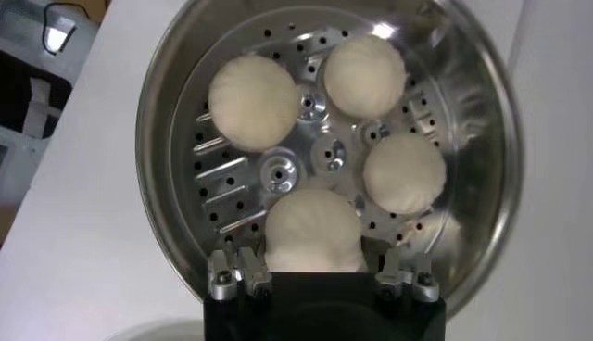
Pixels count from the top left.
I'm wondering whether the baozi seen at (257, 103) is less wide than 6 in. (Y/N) Y.
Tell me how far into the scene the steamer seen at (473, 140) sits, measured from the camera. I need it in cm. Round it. 28 cm.
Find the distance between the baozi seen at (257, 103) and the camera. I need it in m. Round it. 0.23 m.
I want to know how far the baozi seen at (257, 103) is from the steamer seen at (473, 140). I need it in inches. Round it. 8 in.
